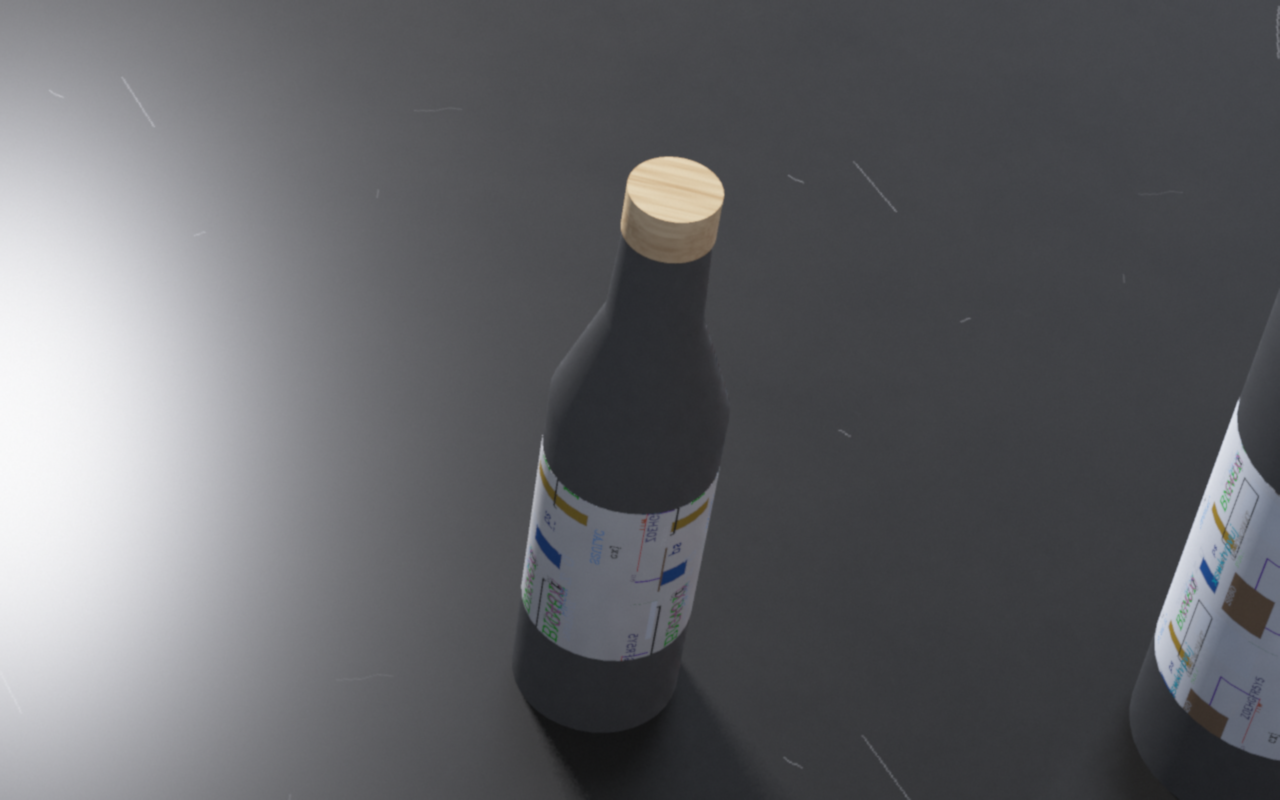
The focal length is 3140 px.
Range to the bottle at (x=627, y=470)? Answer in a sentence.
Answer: I'd say 101.2 cm.
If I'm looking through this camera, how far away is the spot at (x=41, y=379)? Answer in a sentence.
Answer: It's 119.6 cm away.
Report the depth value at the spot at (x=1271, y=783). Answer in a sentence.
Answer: That's 109.4 cm.
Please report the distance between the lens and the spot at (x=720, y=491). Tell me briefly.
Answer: 119.7 cm, roughly.
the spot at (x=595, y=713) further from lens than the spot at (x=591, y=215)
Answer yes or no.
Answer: no
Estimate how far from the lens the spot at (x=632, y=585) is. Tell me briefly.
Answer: Roughly 105.2 cm from the viewpoint.
